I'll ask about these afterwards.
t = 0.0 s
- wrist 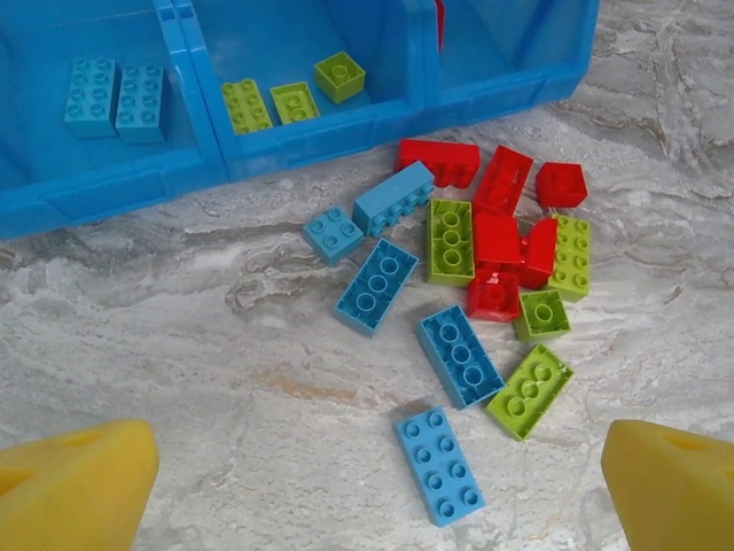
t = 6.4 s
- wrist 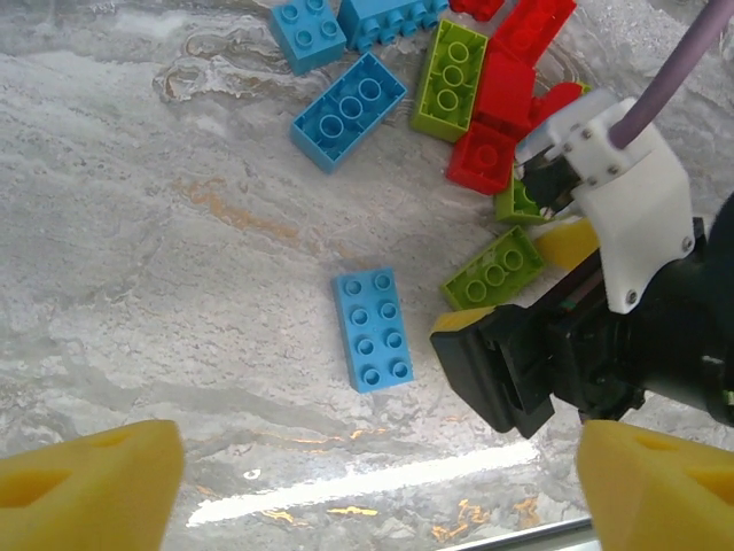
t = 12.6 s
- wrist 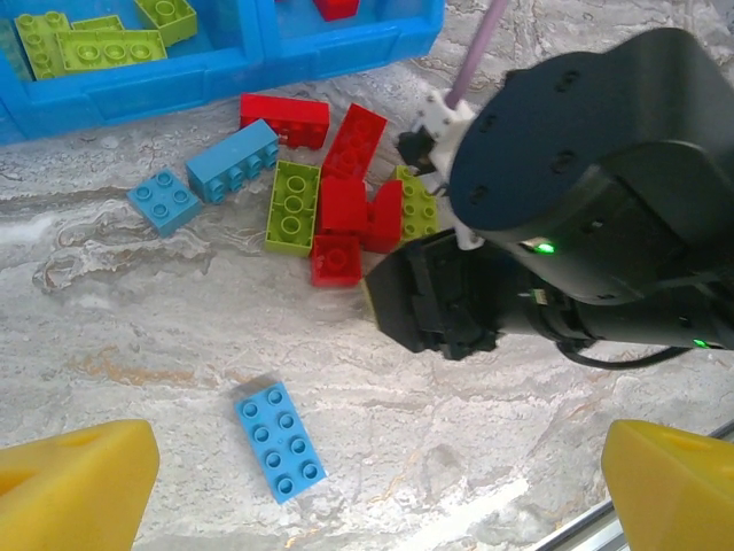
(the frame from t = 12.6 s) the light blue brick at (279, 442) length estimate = 6.4 centimetres
